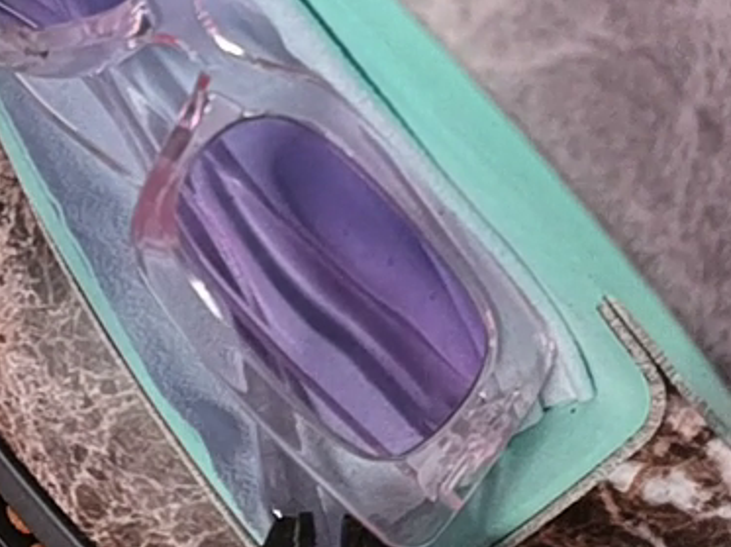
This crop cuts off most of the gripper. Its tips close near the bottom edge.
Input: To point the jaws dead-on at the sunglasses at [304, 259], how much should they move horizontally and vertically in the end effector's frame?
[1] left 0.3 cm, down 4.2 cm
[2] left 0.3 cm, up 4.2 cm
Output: [2]
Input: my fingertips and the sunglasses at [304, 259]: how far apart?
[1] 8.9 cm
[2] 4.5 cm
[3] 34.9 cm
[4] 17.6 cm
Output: [2]
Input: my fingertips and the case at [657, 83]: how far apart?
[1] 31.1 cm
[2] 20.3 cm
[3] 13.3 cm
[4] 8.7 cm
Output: [4]
